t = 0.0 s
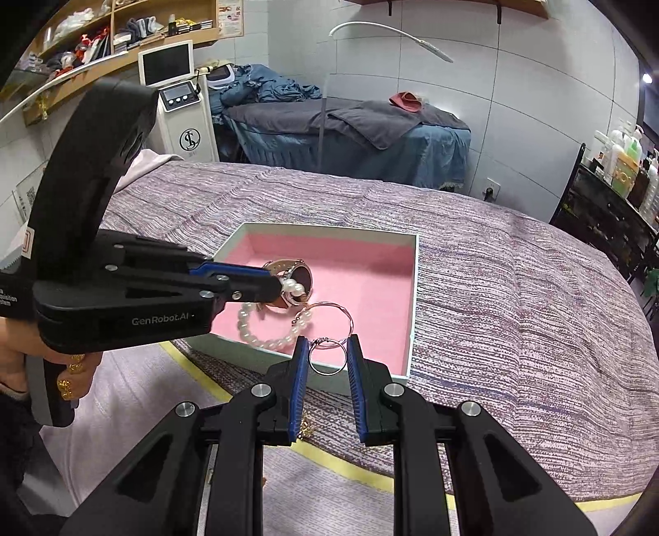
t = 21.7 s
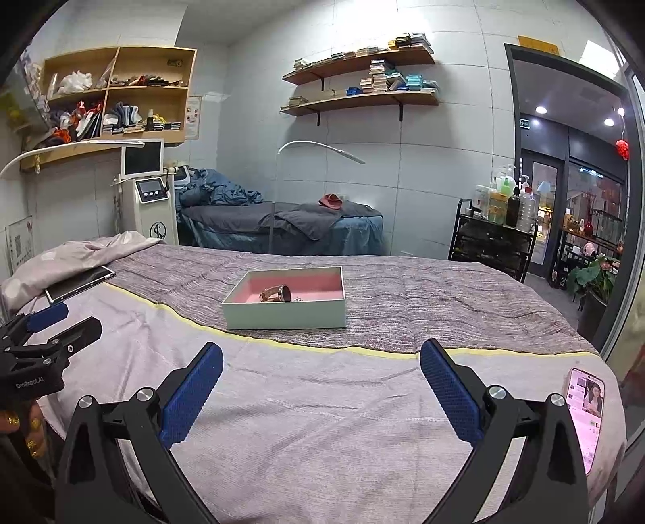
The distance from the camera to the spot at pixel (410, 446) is 171 mm.
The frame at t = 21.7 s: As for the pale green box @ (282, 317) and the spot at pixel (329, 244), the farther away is the spot at pixel (329, 244).
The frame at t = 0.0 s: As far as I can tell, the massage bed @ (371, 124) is 713 mm from the camera.
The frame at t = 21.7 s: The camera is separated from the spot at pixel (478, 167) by 1115 mm.
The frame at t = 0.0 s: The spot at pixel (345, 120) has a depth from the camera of 740 mm.
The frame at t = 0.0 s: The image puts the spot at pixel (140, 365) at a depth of 195 mm.
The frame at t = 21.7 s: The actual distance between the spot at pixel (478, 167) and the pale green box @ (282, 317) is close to 1376 mm.
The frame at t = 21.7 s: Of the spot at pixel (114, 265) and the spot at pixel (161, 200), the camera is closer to the spot at pixel (114, 265).
